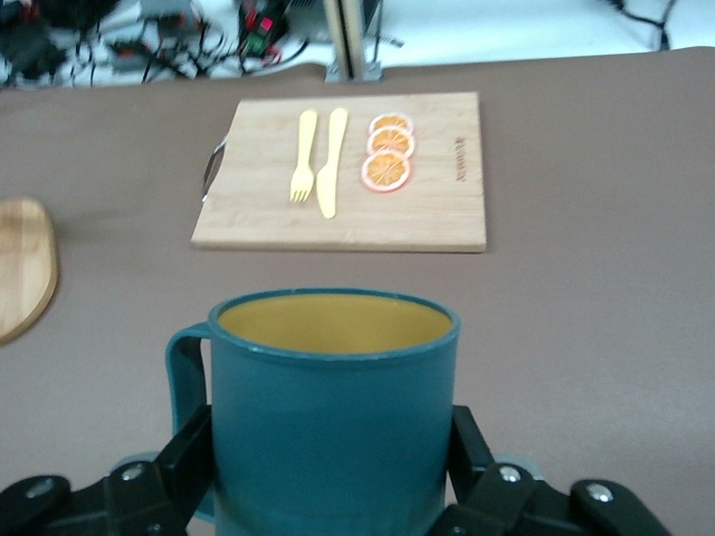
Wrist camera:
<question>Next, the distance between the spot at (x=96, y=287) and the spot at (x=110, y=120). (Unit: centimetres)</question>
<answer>30.6 cm</answer>
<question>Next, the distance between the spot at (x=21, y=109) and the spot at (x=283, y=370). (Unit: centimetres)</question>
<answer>85.3 cm</answer>
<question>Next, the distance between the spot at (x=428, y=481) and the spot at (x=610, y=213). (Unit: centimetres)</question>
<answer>43.8 cm</answer>
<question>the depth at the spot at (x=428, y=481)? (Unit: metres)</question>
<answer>0.120 m</answer>
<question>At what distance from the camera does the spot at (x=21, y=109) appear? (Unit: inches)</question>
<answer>27.6 in</answer>
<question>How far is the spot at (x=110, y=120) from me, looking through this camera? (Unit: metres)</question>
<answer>0.656 m</answer>
